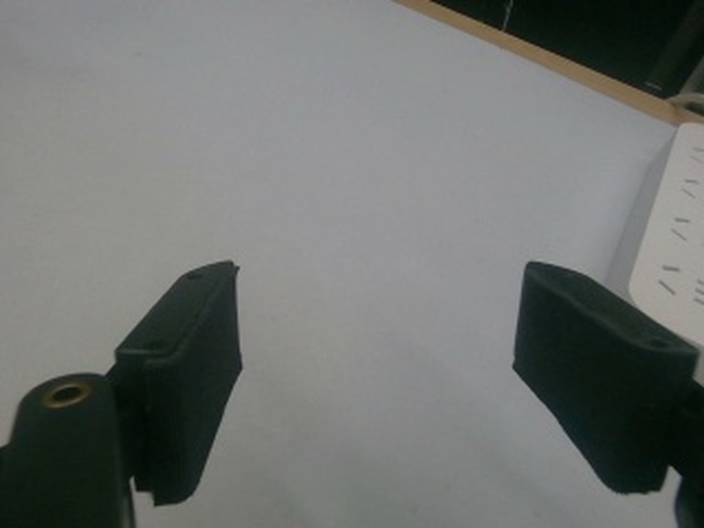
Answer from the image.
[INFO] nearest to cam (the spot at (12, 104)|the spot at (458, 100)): The spot at (12, 104)
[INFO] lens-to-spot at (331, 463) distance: 159 mm
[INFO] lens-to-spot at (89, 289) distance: 192 mm
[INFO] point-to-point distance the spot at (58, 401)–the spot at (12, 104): 296 mm
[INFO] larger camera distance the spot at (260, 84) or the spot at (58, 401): The spot at (260, 84)
